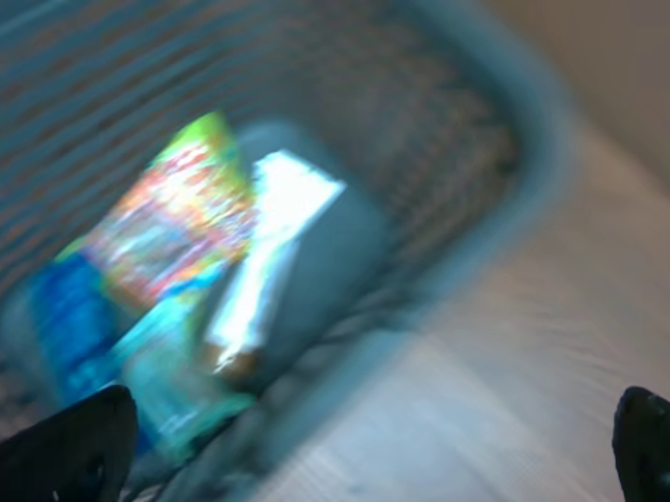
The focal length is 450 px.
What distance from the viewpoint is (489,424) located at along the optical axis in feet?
1.547

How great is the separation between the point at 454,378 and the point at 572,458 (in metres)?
0.154

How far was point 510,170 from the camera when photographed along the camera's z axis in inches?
10.74

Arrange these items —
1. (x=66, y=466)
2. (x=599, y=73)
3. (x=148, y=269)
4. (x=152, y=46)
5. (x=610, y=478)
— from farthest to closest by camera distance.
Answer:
(x=599, y=73) > (x=610, y=478) > (x=148, y=269) > (x=152, y=46) > (x=66, y=466)

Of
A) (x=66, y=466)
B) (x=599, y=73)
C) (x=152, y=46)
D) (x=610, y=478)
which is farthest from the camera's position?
(x=599, y=73)

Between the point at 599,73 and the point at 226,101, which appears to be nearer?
the point at 226,101

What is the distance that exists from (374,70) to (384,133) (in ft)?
0.202

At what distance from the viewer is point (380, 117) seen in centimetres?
39.2

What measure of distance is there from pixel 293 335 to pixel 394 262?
4.89 inches

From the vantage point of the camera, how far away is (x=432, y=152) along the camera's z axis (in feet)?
1.198

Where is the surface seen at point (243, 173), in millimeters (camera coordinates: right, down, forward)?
(-98, -84, 501)

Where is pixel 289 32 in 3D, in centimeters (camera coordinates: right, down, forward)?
(-3.9, -18.9, 39.5)

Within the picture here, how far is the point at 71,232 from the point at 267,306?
0.627 feet

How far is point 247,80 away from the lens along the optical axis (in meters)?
0.450

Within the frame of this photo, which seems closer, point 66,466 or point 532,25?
point 66,466

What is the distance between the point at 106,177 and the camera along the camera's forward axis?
41.7 centimetres

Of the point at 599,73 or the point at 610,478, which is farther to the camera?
the point at 599,73

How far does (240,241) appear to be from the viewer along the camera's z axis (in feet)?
1.492

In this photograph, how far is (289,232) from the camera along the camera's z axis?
483mm

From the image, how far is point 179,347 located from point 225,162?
0.616ft

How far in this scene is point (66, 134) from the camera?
0.355 meters

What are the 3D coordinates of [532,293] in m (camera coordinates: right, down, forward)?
(0.234, 0.050, 0.519)

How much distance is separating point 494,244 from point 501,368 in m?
0.311
